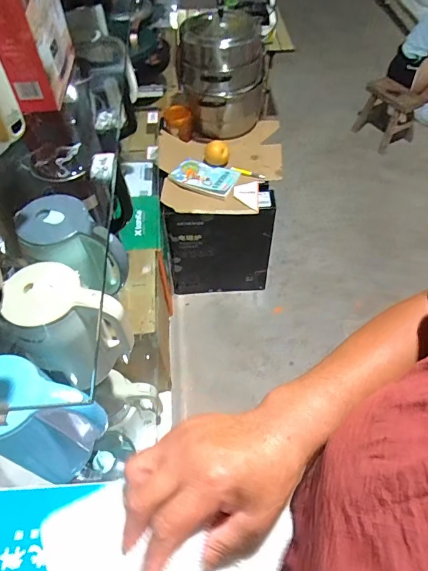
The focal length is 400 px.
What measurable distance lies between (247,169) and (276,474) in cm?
124.6

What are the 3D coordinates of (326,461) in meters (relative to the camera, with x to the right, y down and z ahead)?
(0.077, 0.120, 0.266)

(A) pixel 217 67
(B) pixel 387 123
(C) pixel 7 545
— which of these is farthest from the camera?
(B) pixel 387 123

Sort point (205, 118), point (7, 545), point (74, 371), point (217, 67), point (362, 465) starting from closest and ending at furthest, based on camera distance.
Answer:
point (362, 465), point (7, 545), point (74, 371), point (217, 67), point (205, 118)

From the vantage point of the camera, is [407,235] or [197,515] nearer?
[197,515]

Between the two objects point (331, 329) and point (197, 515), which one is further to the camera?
point (331, 329)

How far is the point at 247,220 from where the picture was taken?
130.9 cm

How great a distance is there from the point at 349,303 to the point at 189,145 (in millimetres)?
839

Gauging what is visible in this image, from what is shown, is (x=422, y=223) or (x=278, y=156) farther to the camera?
(x=422, y=223)

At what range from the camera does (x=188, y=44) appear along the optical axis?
1306mm

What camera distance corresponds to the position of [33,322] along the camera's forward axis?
2.015 ft

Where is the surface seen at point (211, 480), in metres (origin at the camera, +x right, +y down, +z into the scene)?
(-0.002, 0.120, 0.239)

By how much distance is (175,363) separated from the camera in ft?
4.733

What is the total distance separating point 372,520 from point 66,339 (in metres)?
0.554

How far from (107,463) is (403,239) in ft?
4.885

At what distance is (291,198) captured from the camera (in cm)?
198.9

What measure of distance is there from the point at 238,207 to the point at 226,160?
224mm

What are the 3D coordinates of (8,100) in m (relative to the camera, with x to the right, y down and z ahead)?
(-0.276, -0.247, 0.538)

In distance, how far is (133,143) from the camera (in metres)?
1.374

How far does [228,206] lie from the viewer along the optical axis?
1302mm

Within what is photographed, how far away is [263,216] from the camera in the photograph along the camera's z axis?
128.6cm

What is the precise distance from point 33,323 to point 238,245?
0.937 metres

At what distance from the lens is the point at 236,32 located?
1.313m
